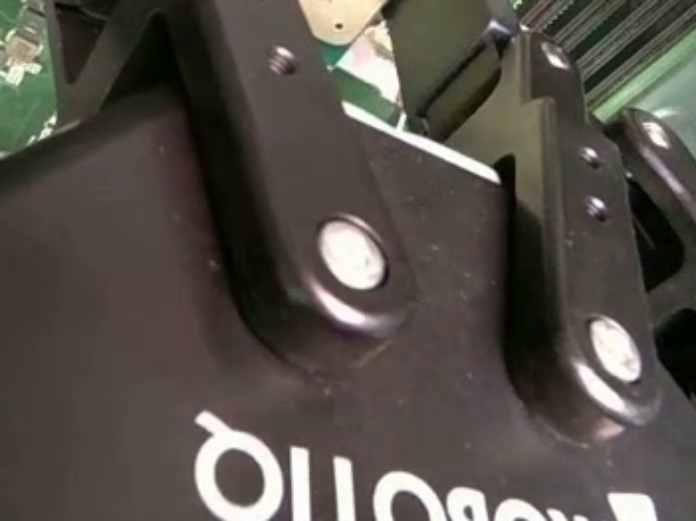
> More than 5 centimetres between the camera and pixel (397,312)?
yes
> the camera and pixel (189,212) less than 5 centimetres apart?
no
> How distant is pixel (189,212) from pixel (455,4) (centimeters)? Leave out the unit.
8.7
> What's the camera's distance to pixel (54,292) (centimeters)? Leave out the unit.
6.1
